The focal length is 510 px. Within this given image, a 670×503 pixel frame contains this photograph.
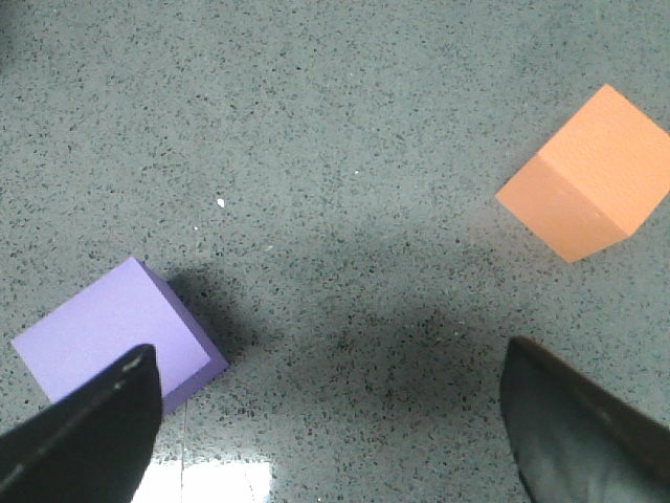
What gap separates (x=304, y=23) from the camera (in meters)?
0.344

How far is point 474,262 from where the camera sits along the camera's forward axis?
307 mm

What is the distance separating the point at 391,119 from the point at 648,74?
18.2 cm

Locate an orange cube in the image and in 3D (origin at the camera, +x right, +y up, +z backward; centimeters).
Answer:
(592,173), at (13.0, 3.3, -26.0)

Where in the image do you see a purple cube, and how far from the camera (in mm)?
[117, 331], 225 mm

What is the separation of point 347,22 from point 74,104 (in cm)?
18.0

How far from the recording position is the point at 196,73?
12.91 inches

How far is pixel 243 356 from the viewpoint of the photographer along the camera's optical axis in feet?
0.930

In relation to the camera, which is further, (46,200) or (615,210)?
(46,200)

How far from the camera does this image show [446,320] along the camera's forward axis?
0.297 meters

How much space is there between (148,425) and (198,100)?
25.4 centimetres

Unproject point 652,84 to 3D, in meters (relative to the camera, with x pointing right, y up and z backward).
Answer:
(0.216, 0.104, -0.350)

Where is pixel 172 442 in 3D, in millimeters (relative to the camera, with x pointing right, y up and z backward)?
(-83, -106, -270)

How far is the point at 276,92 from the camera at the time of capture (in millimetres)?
328

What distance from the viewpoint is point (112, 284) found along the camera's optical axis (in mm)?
230

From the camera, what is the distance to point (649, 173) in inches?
10.32

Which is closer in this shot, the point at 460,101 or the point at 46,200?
the point at 46,200

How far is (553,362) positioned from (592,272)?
23.7 cm

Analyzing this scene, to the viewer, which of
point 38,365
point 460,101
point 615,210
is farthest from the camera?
point 460,101
